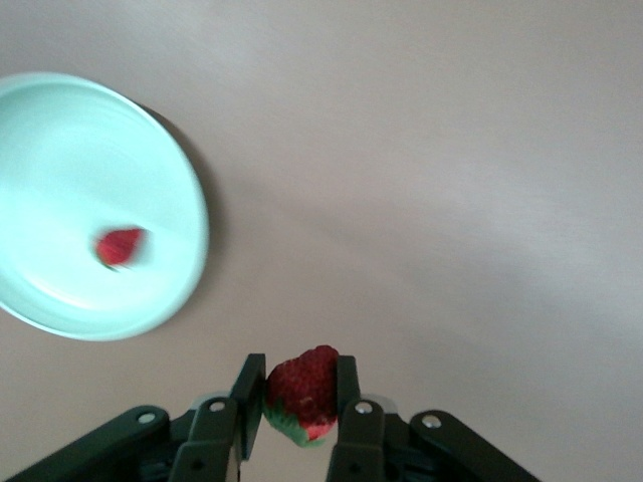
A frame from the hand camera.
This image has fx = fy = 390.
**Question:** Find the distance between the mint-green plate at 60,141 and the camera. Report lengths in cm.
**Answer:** 29.5 cm

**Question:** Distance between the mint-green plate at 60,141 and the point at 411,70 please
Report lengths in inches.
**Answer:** 10.6 in

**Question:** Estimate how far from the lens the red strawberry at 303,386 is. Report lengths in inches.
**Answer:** 5.5 in

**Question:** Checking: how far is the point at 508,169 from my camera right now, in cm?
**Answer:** 29.9 cm

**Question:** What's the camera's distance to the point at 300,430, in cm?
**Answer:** 13.7 cm

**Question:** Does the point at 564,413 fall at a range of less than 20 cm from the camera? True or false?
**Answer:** false

